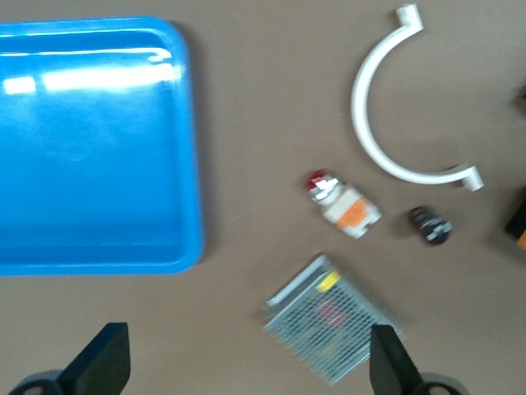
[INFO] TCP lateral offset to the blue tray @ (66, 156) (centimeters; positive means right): -22.1
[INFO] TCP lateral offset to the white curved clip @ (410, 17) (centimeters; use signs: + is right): +13.6
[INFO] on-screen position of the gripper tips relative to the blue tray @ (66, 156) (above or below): below
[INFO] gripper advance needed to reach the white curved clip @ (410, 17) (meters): 0.237
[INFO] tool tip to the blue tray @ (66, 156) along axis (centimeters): 29.3
